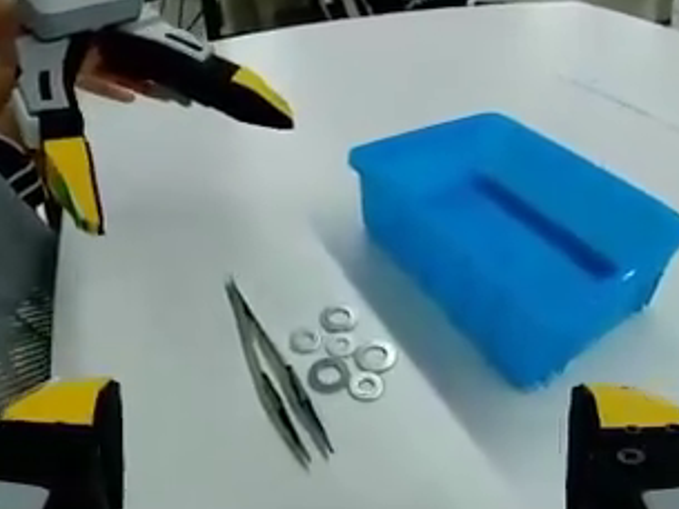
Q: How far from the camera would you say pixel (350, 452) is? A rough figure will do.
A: About 18 cm from the camera.
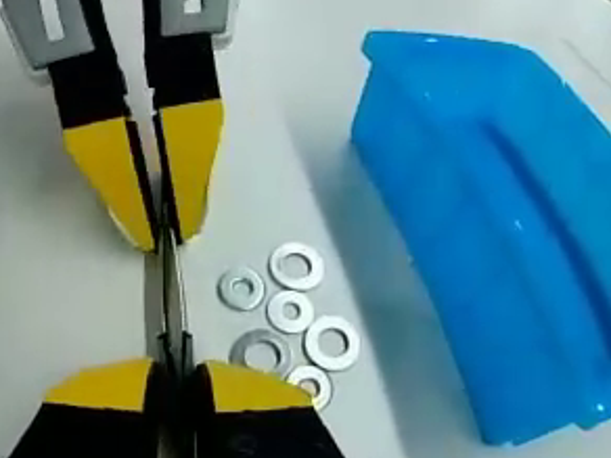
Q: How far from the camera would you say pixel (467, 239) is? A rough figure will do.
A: About 14 cm from the camera.
